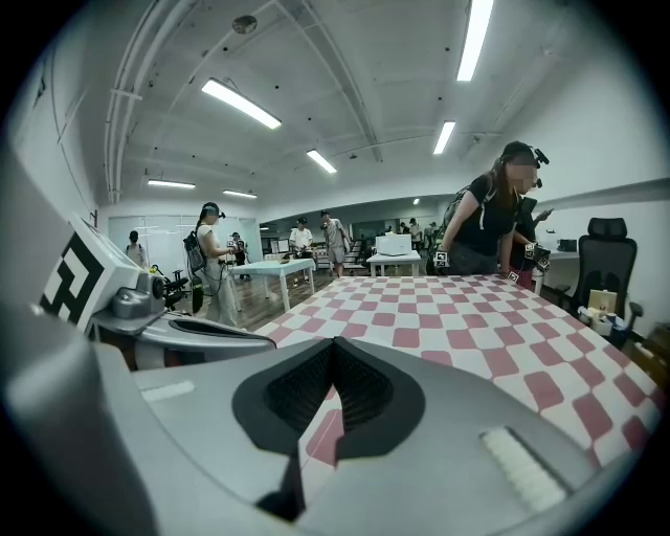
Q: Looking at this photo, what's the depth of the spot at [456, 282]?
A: 26.8 inches
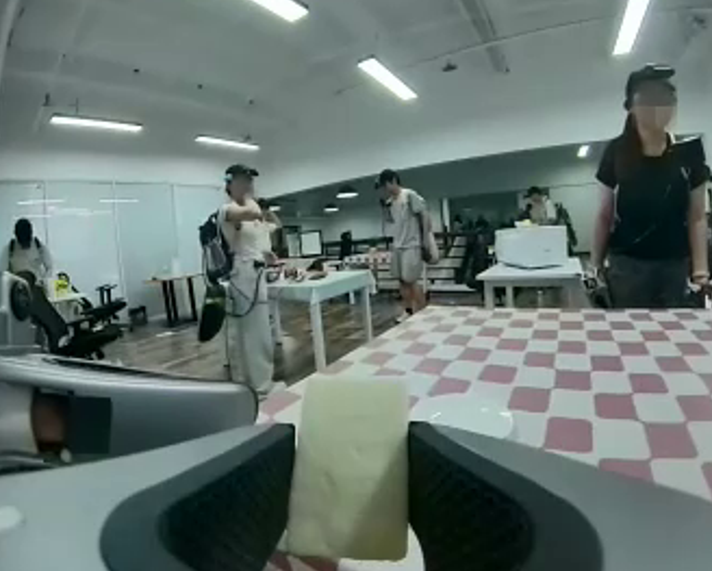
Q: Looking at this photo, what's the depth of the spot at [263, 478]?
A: 3.2 inches
